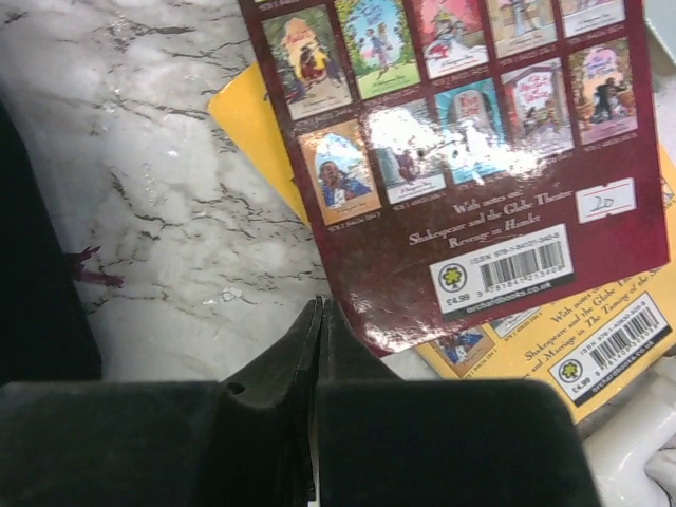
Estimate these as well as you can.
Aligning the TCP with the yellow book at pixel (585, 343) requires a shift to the right.
